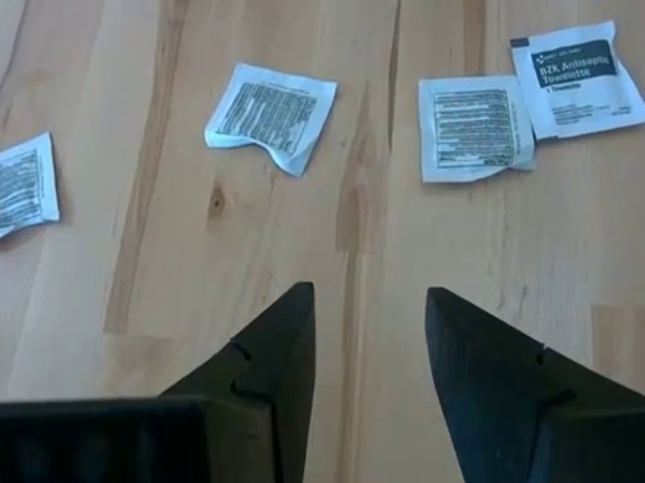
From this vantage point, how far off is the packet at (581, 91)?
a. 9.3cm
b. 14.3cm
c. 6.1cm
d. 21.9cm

d

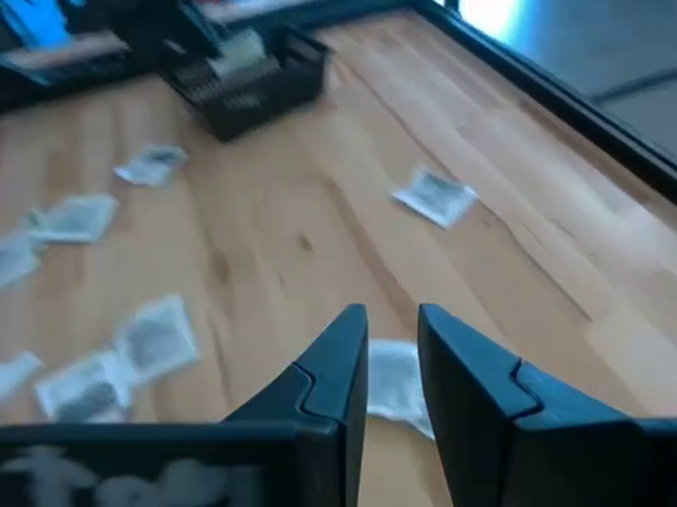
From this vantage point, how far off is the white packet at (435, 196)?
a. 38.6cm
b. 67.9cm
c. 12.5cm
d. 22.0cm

a

